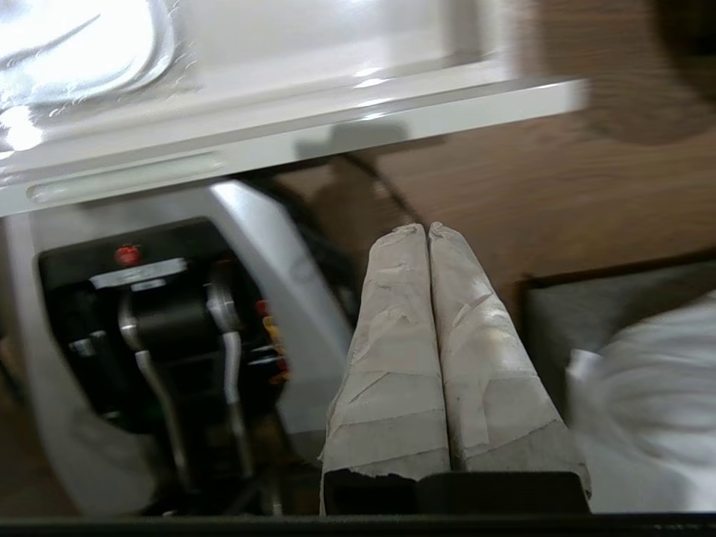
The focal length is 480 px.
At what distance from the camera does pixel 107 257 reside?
680mm

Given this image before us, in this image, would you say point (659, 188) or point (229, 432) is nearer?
point (229, 432)

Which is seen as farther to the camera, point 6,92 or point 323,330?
point 323,330

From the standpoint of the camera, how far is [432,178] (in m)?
0.890

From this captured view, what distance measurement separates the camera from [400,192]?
899 millimetres

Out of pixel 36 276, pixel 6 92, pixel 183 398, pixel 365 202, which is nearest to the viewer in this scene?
pixel 6 92

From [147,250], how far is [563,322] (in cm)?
63.0

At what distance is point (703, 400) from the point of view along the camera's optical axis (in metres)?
0.521

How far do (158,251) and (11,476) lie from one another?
2.564 ft

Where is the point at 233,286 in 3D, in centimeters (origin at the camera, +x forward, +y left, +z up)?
(76.9, 19.5, -2.9)

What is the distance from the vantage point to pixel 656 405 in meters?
0.549

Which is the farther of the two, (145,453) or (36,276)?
(145,453)

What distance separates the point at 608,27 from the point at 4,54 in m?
0.848

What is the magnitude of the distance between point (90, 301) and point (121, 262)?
12.2cm

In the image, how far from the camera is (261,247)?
0.677 meters

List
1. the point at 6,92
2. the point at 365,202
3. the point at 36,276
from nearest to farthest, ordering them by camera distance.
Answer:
the point at 6,92
the point at 36,276
the point at 365,202

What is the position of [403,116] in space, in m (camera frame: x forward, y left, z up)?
(0.309, -0.029, 0.097)

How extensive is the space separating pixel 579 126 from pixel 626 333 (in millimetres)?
405

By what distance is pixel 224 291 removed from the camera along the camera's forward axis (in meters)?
0.761

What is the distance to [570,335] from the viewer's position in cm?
71.4

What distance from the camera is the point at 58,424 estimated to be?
2.530ft

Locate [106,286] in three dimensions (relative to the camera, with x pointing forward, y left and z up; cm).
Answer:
(71.1, 36.1, -2.7)

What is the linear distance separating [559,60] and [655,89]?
0.191 meters
